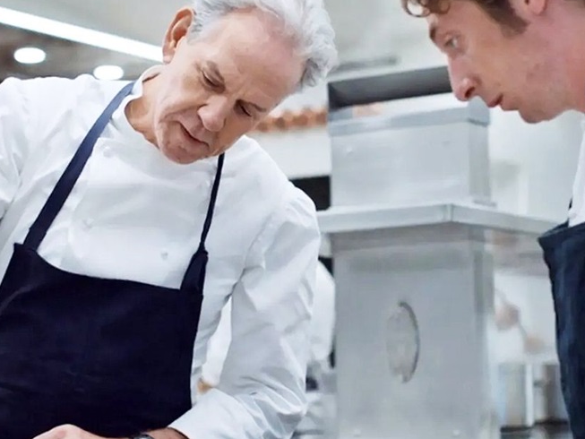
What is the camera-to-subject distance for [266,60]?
59.4 inches

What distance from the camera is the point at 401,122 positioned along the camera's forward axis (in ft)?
7.35

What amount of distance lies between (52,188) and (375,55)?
4990 millimetres

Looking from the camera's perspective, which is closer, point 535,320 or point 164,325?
point 164,325

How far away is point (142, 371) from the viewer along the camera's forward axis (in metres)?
1.53

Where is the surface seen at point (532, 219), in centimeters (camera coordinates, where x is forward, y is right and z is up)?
(216, 45, 0)

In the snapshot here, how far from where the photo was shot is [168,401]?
5.14 ft

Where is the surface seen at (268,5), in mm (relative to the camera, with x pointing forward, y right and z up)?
(1520, -32, 278)

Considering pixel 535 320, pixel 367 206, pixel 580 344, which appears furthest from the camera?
pixel 535 320

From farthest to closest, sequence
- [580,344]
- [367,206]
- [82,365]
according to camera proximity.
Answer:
[367,206]
[82,365]
[580,344]

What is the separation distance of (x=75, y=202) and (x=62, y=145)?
0.31ft

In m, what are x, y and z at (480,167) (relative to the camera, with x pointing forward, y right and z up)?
(2.21, 0.36, 0.10)

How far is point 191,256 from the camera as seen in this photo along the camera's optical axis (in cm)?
161

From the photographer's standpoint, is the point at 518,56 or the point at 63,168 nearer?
the point at 518,56

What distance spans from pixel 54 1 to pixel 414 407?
3.61m

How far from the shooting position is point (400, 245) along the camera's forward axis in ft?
6.94

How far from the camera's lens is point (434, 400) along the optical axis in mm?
2107

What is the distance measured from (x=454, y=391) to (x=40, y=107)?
90 centimetres

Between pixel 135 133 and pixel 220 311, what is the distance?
0.28m

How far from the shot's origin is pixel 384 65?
21.5ft

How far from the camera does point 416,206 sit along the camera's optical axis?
1990 mm

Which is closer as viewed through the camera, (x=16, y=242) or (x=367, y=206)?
(x=16, y=242)

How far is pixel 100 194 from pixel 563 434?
3.89ft
